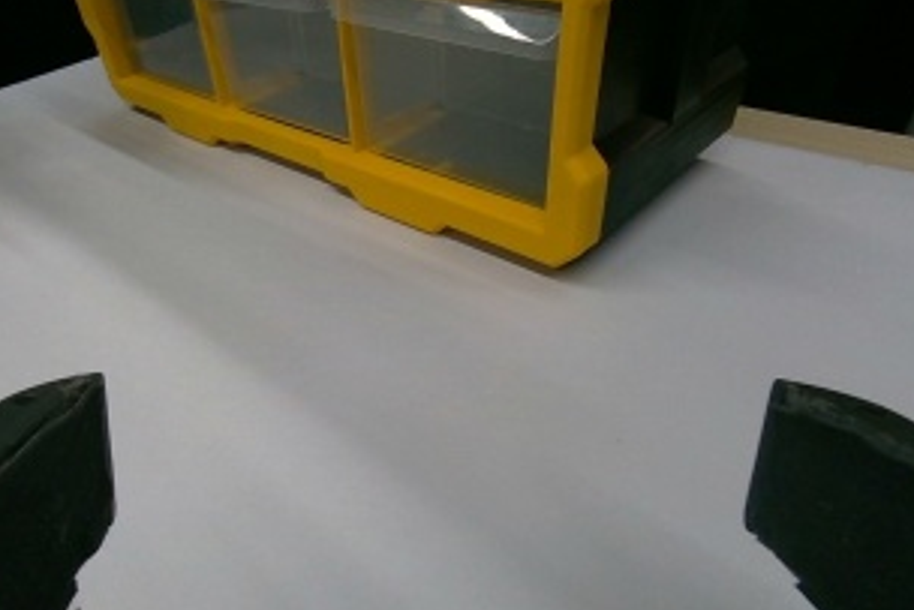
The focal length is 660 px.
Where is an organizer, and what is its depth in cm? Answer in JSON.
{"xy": [503, 109], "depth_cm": 26.6}
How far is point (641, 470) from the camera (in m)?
0.203
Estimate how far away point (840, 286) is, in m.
0.258
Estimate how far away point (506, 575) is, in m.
0.181
